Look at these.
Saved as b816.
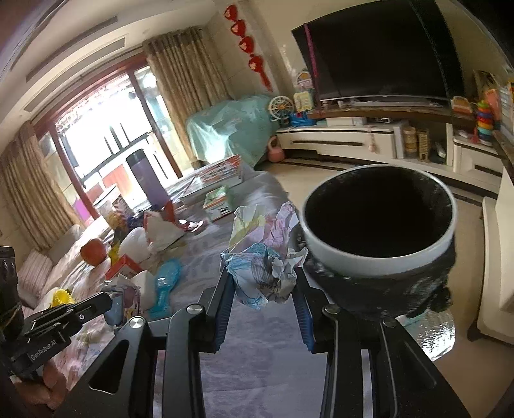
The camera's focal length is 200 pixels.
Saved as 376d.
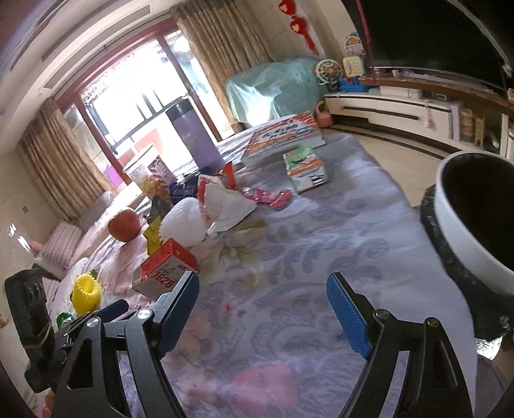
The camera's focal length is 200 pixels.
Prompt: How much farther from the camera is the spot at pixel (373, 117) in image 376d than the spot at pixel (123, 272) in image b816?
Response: 0.89 m

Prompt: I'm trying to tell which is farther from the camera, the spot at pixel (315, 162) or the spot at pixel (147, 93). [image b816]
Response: The spot at pixel (147, 93)

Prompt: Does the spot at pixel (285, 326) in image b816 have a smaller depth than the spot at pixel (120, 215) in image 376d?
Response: Yep

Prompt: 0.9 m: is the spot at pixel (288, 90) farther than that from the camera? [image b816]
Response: Yep

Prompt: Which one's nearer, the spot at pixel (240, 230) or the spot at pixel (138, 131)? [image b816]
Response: The spot at pixel (240, 230)

